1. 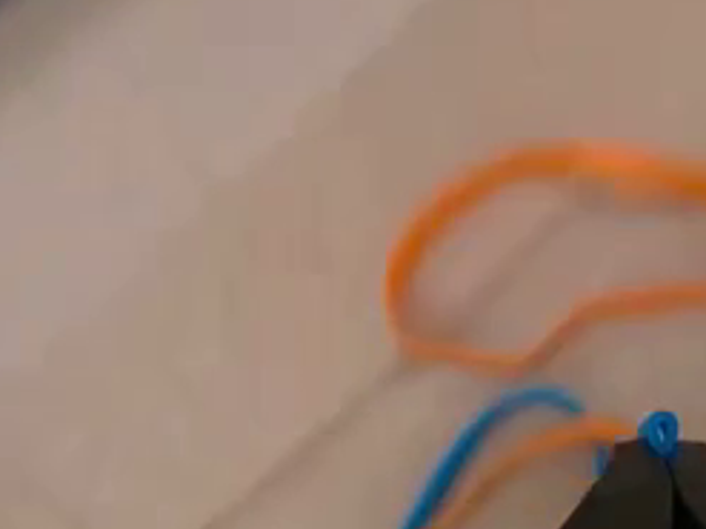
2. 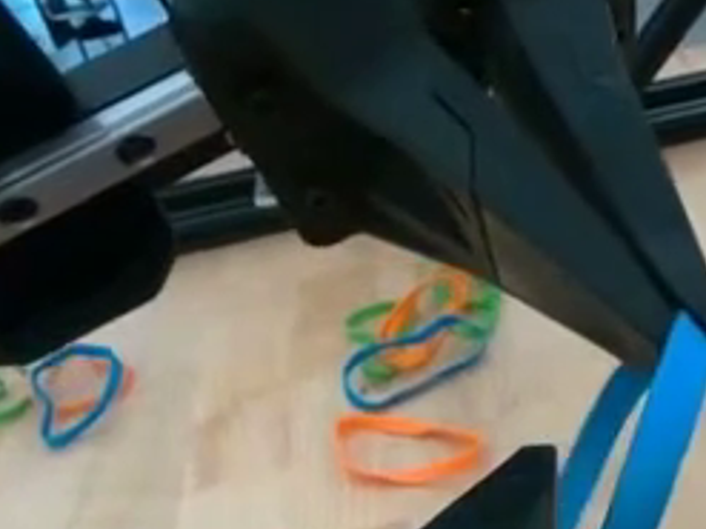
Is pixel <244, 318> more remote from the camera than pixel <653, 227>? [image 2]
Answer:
yes
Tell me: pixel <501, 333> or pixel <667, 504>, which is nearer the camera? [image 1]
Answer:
pixel <667, 504>
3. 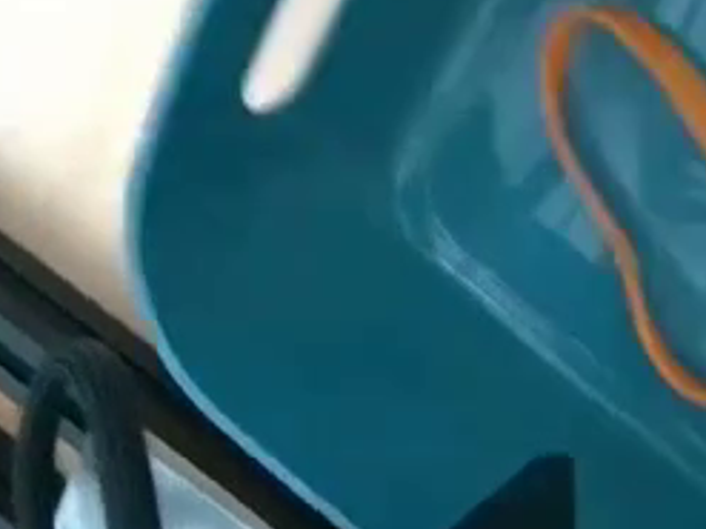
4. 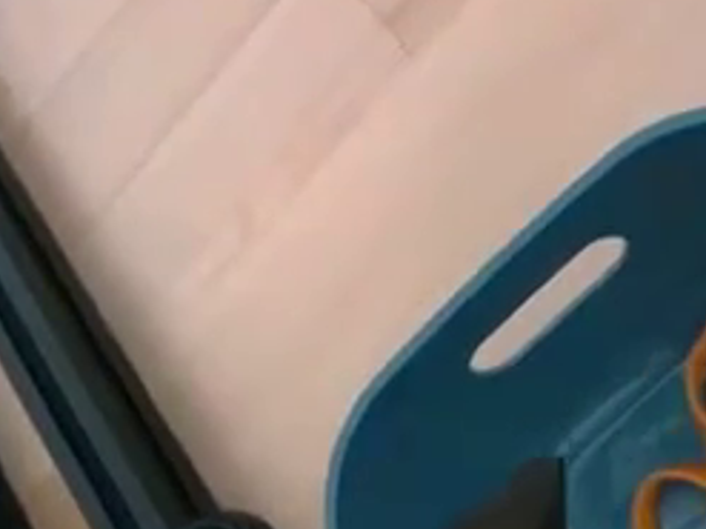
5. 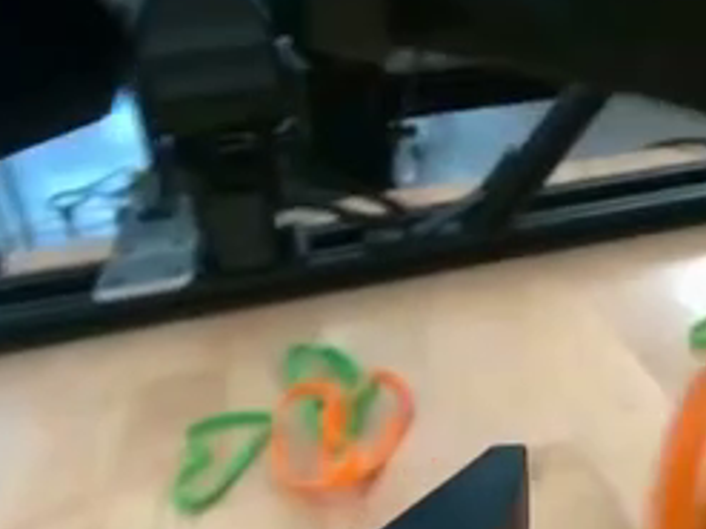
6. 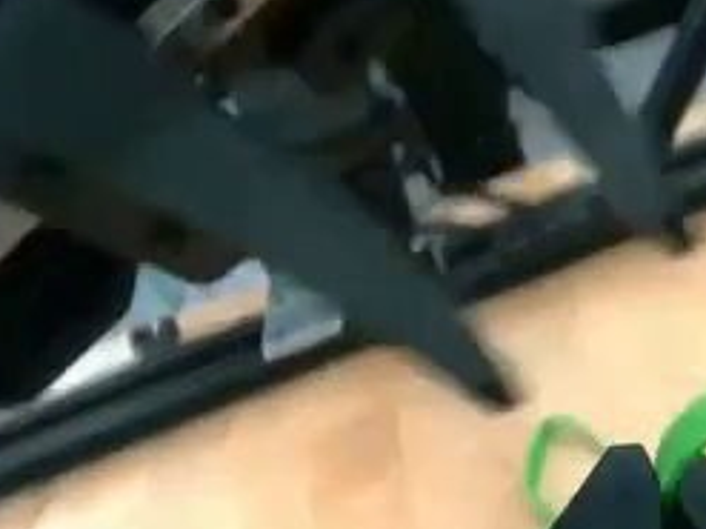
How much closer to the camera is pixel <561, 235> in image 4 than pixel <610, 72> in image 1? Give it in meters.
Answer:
0.029
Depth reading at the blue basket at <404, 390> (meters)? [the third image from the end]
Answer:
0.151
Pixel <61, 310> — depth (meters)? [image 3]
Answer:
0.225
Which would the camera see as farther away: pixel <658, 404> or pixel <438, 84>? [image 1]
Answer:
pixel <438, 84>
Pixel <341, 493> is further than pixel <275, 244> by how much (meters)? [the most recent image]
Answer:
0.318
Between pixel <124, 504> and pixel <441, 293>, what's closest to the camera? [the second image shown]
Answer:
pixel <124, 504>
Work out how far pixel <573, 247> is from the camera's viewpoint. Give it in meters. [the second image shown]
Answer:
0.119
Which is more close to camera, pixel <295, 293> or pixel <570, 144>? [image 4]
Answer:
pixel <570, 144>
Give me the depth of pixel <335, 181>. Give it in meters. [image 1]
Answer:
0.182
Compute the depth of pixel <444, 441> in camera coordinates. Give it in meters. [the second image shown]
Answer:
0.399
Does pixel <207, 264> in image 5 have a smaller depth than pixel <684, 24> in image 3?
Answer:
no
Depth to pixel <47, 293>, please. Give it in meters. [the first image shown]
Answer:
0.198
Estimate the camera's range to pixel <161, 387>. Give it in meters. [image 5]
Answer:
0.481
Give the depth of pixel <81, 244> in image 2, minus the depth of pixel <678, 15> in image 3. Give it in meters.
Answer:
0.031
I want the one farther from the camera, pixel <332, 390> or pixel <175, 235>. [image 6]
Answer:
pixel <332, 390>
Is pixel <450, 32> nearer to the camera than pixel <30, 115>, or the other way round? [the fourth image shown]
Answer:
pixel <450, 32>
